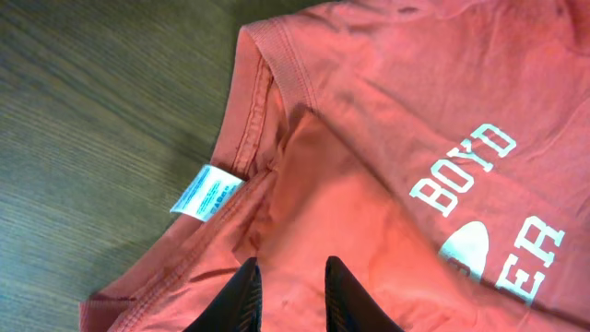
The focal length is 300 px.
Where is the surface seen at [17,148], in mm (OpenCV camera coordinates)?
(-152, -10, 161)

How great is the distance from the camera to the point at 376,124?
217mm

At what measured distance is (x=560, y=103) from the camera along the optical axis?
0.262 meters

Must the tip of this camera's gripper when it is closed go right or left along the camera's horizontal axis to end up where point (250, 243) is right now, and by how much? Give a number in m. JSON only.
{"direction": "left", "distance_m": 0.029}

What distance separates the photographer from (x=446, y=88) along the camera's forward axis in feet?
0.751

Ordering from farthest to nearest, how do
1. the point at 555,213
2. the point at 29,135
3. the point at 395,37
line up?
the point at 555,213
the point at 395,37
the point at 29,135

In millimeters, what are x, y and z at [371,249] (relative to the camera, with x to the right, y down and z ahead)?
(52, 57, 207)

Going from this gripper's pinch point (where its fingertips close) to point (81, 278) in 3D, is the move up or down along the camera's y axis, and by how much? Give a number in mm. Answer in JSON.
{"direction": "down", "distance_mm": 33}

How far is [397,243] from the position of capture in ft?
0.700

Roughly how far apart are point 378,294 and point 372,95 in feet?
0.478

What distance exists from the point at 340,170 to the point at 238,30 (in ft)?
0.359

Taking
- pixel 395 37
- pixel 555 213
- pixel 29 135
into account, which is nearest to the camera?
pixel 29 135

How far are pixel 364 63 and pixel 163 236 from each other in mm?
176

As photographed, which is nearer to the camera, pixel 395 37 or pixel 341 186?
pixel 341 186

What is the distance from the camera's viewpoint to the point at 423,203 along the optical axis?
233 mm

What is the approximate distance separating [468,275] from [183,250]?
0.751ft

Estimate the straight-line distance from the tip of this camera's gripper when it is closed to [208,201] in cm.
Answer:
10.9

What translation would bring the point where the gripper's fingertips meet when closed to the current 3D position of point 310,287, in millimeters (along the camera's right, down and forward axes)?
(10, 47, 104)

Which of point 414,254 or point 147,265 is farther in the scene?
point 414,254

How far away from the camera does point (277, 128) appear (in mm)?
198

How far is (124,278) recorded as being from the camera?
18.1 cm

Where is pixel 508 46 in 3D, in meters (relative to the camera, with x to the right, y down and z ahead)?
(0.173, -0.098, 0.241)

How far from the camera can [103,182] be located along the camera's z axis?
17.4cm

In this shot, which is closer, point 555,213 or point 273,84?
point 273,84

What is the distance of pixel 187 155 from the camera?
0.606 feet

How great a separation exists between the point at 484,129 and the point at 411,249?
0.117 metres

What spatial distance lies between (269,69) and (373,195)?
109mm
